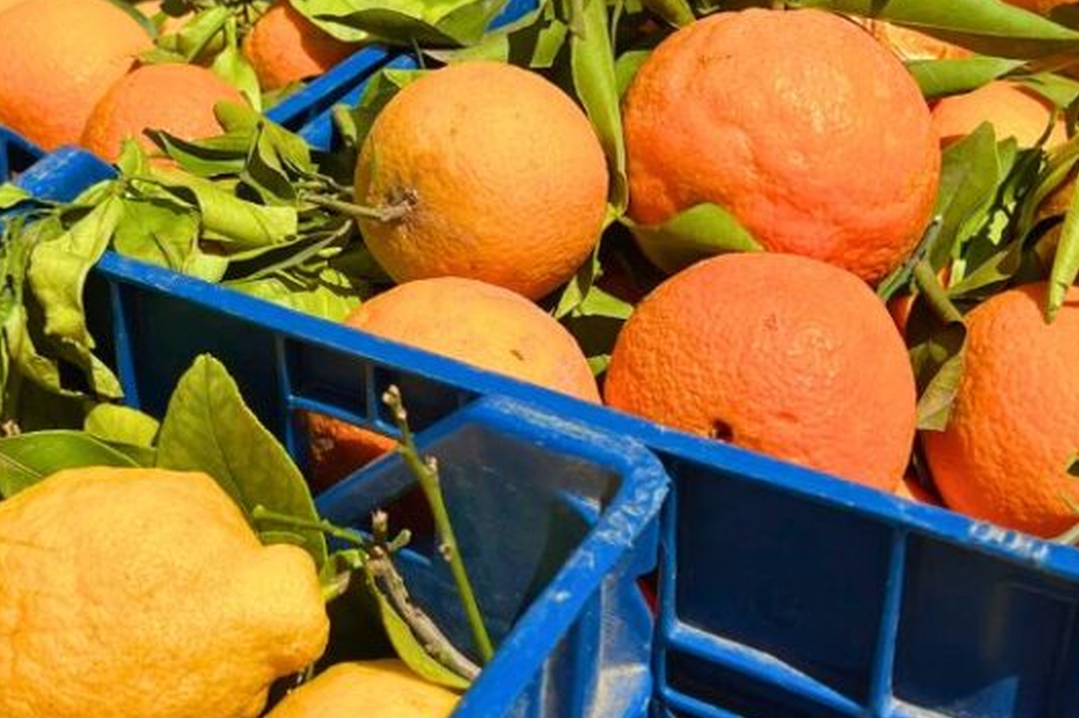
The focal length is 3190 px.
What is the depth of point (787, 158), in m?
0.98
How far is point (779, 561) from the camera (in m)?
0.89
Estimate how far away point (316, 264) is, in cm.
104.2
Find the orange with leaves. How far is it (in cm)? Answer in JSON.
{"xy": [772, 365], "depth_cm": 93.0}
